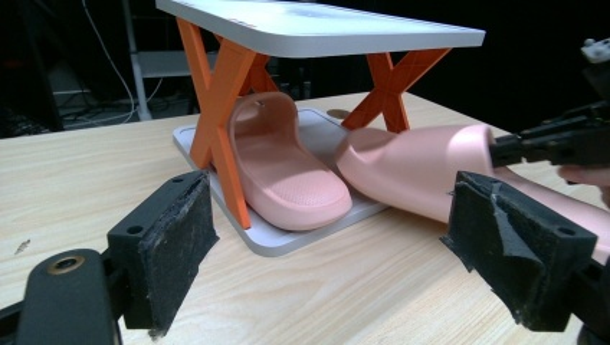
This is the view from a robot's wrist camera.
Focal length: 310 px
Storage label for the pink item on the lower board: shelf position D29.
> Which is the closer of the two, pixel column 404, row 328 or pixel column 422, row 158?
Pixel column 404, row 328
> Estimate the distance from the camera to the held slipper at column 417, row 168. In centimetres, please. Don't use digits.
Twenty-seven centimetres
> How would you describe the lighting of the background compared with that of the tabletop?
The background is much darker.
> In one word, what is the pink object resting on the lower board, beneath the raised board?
Slipper
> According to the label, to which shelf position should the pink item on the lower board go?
Shelf position D29
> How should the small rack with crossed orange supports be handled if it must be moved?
It should be emptied first, then lifted steadily while being kept level.
